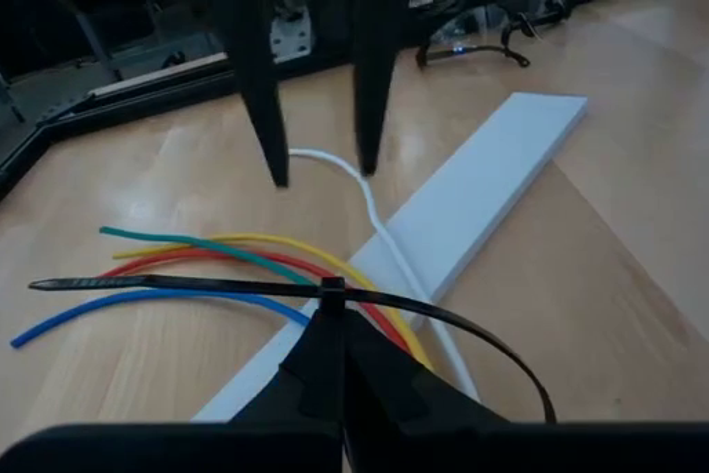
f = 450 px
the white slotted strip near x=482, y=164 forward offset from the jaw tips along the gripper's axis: 18.2 centimetres.
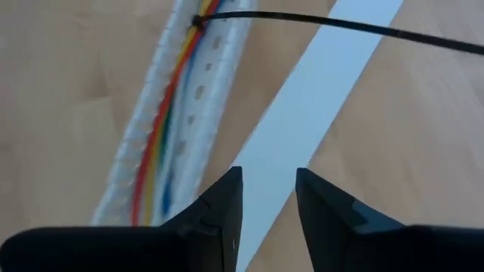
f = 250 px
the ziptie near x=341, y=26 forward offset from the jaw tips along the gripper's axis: 15.7 centimetres.
